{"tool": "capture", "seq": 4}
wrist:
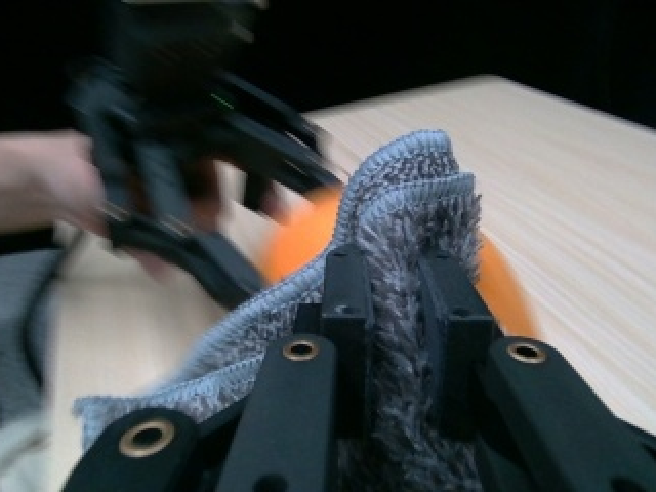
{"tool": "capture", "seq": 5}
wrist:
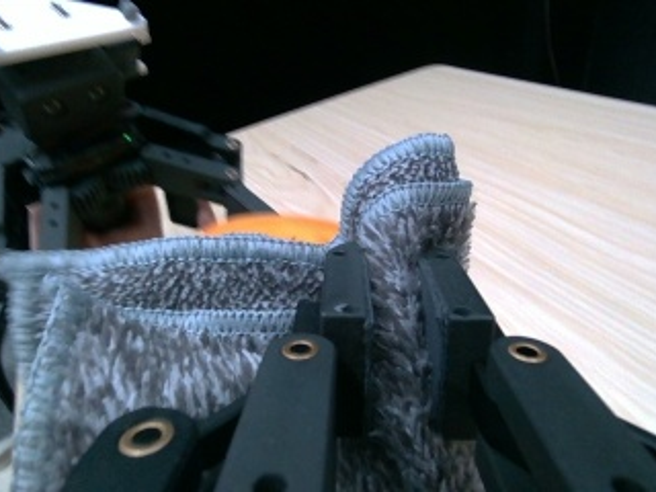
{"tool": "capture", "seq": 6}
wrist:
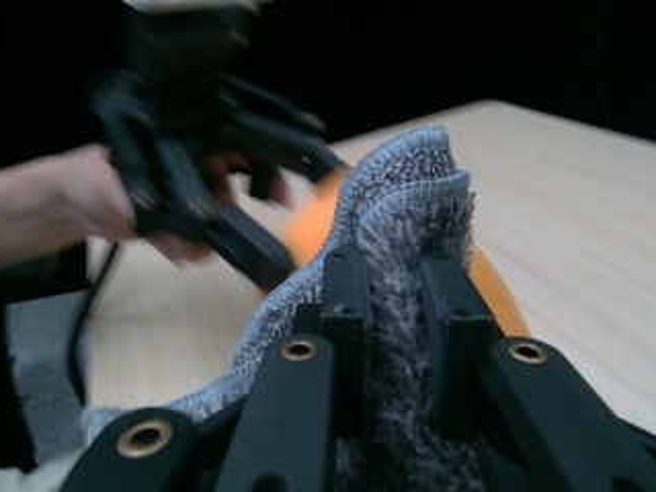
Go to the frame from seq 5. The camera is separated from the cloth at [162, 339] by 10 cm.
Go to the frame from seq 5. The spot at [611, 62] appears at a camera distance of 134 cm.
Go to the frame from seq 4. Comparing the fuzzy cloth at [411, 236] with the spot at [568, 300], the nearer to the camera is the fuzzy cloth at [411, 236].
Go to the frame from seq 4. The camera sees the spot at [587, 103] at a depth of 145 cm.
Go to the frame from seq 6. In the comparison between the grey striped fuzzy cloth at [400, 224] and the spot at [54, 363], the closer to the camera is the grey striped fuzzy cloth at [400, 224].
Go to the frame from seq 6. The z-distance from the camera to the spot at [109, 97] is 21 cm.
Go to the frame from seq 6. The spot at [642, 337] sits 27 cm from the camera.
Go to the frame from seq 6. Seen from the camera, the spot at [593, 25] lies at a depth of 133 cm.
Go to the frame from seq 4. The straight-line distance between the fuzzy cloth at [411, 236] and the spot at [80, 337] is 26 cm.
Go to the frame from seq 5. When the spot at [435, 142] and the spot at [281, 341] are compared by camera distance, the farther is the spot at [435, 142].
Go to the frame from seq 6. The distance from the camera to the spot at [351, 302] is 8 cm.
